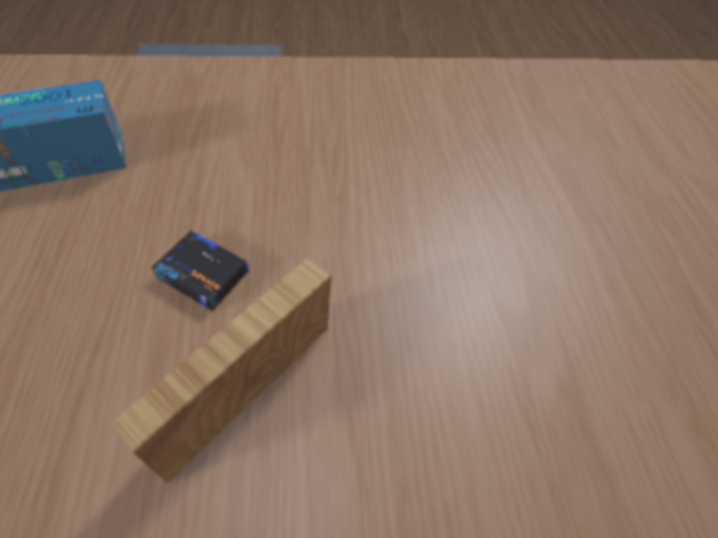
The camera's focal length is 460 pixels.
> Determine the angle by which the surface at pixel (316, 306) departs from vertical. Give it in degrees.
0 degrees.
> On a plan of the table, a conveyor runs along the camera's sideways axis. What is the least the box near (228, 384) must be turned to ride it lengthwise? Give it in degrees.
51 degrees.
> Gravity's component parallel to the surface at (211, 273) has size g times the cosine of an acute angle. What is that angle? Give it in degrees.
90 degrees.
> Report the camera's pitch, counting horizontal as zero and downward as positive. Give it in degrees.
53 degrees.
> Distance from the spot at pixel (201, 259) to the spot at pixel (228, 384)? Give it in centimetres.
11.9 centimeters.
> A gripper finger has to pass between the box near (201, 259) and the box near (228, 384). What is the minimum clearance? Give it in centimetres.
4.9 centimeters.
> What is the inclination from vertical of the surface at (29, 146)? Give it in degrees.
0 degrees.
